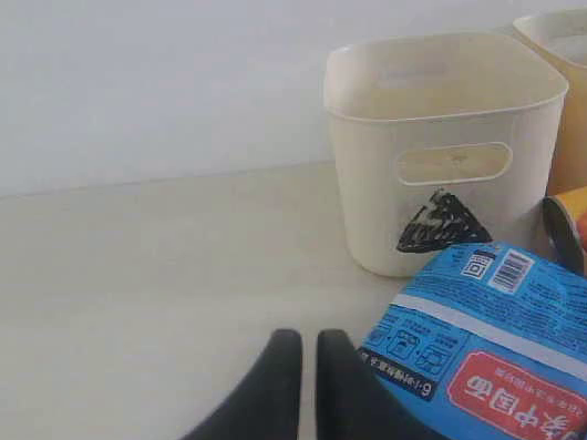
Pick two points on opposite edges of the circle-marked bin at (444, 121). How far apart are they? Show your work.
Actual size: about 15.4 cm
Edge pixels: (337, 167), (556, 131)
Apparent size = sqrt((556 - 337)^2 + (167 - 131)^2) = 222 px
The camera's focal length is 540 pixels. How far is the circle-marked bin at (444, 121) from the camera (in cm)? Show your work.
Depth = focal length * actual size / apparent size = 540 * 15.4 / 222 = 37.5 cm
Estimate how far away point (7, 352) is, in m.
0.433
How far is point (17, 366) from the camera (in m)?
0.417
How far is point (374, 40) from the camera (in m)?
0.561
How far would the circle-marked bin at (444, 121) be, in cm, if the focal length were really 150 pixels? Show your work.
Depth = focal length * actual size / apparent size = 150 * 15.4 / 222 = 10.4 cm
